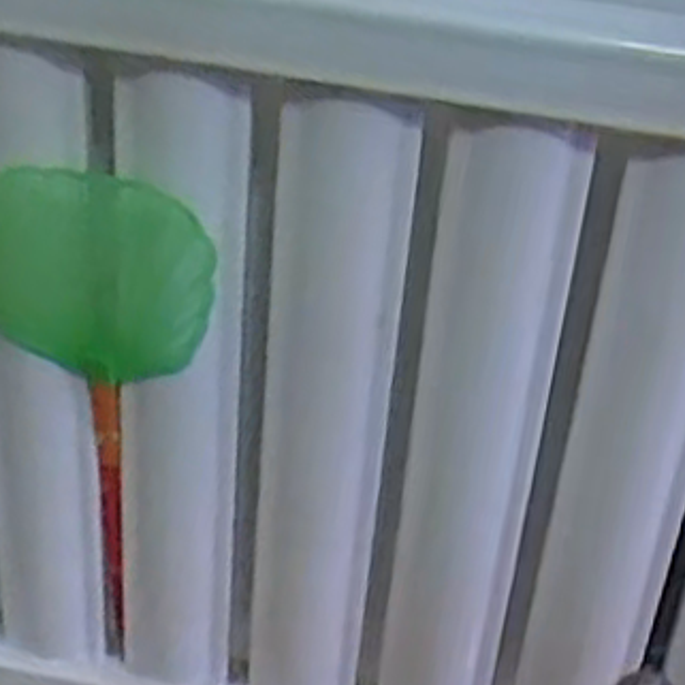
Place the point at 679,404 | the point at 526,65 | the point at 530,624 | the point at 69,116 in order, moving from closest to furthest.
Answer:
the point at 526,65
the point at 69,116
the point at 679,404
the point at 530,624

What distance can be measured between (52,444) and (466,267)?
273 millimetres

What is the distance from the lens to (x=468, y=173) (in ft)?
2.103

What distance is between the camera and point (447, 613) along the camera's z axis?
83.7cm

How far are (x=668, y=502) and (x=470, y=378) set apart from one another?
139 mm

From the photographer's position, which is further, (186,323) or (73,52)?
(186,323)

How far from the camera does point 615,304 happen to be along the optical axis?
0.695 meters

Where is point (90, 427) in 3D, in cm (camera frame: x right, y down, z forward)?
(-14.6, 4.9, 78.2)

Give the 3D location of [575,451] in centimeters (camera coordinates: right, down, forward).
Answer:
(13.1, 6.1, 76.8)

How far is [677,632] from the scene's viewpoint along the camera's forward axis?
0.818m

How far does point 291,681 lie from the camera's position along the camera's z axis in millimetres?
876

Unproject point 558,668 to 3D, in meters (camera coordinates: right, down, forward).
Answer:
(0.131, 0.198, 0.839)

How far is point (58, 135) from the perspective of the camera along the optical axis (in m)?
0.658

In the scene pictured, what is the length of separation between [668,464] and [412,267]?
0.636ft

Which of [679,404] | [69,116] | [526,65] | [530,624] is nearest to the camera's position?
[526,65]

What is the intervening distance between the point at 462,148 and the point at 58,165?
0.204 m

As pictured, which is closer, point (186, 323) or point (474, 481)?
point (186, 323)

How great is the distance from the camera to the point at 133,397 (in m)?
0.754

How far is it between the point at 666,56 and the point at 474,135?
94 mm

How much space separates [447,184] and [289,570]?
30.2 centimetres

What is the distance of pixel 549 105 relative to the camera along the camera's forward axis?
0.598 meters

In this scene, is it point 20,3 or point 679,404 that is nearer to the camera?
point 20,3

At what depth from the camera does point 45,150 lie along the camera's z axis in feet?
2.185
